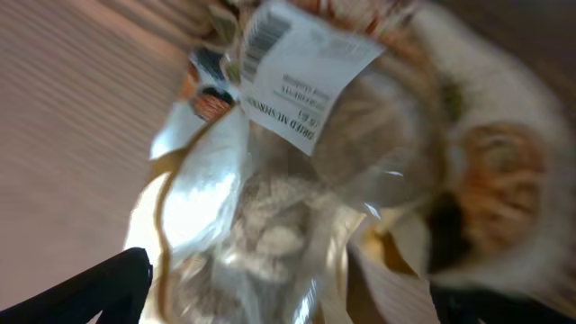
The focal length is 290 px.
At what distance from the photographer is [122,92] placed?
0.13 metres

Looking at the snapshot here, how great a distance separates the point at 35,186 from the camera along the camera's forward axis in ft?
0.46

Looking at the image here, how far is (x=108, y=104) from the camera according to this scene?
5.09 inches

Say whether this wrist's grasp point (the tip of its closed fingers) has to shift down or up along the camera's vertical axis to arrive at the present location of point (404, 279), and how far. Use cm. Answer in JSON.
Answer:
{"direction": "down", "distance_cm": 2.3}

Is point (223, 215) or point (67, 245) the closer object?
point (223, 215)

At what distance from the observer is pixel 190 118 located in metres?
0.11

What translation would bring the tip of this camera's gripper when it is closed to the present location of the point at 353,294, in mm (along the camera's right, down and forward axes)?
(32, 32, 49)

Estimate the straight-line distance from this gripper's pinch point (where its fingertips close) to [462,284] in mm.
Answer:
50

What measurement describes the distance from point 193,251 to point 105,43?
9.6cm

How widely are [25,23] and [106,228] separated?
0.315 ft

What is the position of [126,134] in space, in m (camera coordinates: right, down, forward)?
(-0.074, -0.013, 0.132)

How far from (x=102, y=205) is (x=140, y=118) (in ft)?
0.16

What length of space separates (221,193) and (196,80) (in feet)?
0.15

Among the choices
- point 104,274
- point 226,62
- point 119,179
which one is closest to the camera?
point 104,274

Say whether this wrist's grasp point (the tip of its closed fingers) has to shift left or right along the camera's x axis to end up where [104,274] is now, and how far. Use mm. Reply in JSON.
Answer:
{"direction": "left", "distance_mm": 47}

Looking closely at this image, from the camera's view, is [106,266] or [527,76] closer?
[106,266]

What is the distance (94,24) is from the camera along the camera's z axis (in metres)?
0.12

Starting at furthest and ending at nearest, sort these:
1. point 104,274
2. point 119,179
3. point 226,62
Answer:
point 119,179 → point 226,62 → point 104,274

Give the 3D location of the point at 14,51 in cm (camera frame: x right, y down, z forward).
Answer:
(-11.9, -4.8, 12.5)

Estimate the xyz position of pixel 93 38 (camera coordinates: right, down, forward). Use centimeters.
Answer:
(-8.4, -5.3, 12.3)

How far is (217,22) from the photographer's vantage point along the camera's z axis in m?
0.12

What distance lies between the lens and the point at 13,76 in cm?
12.8

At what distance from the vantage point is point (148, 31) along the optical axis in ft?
0.40

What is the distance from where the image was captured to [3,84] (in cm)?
12.9

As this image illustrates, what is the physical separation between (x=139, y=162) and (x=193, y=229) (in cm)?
4.2

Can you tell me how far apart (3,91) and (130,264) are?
0.367 ft
